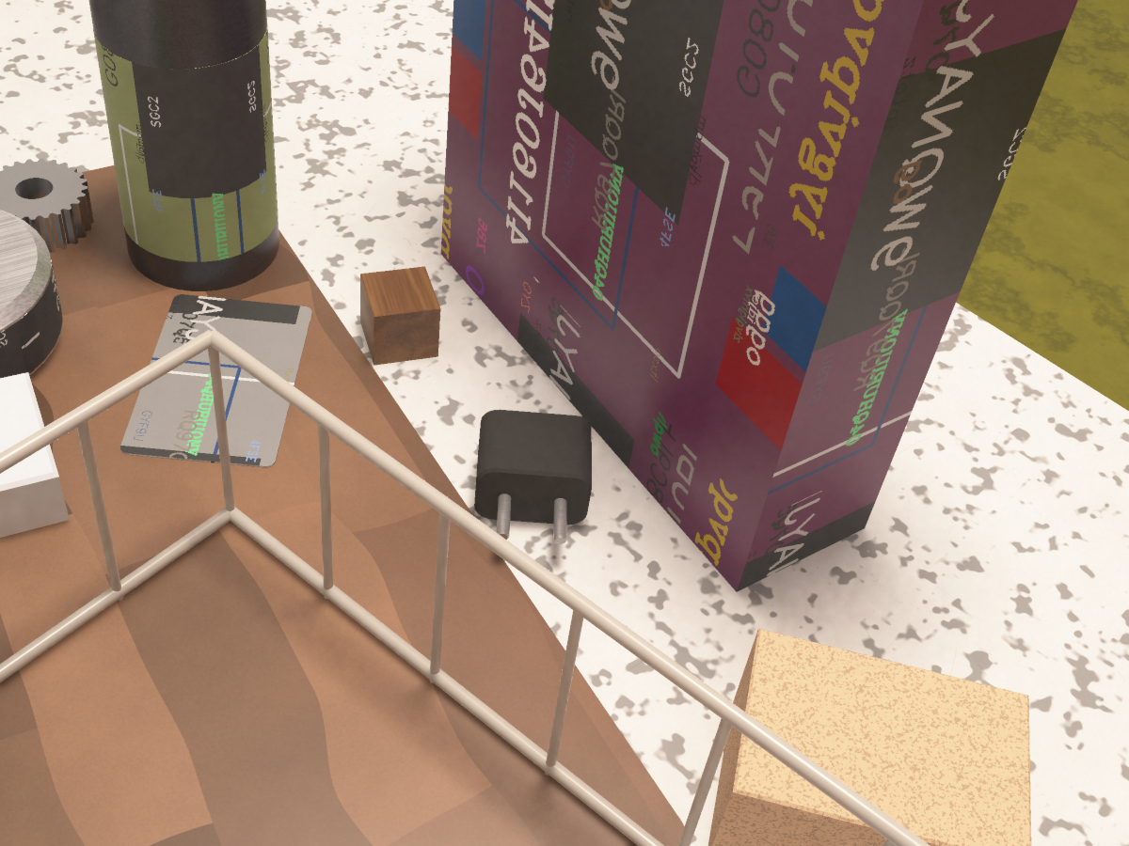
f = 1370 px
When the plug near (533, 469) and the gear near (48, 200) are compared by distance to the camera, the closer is the plug.
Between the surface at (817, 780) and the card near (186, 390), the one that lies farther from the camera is the card near (186, 390).
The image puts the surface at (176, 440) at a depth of 485 mm.
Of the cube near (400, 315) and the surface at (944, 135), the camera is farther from the cube near (400, 315).
